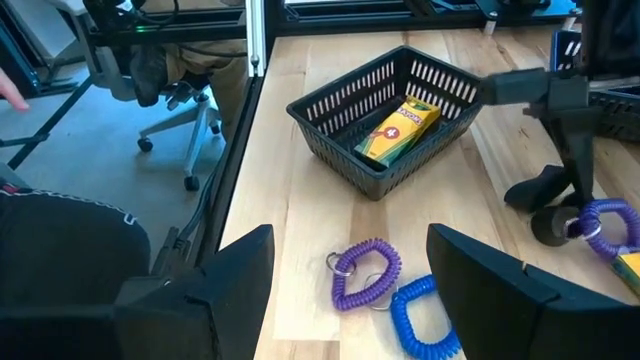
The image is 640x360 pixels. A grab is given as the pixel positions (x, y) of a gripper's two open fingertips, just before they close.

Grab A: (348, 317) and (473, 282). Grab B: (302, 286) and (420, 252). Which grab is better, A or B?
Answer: B

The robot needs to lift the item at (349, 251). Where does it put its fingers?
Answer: [[314, 287], [412, 262]]

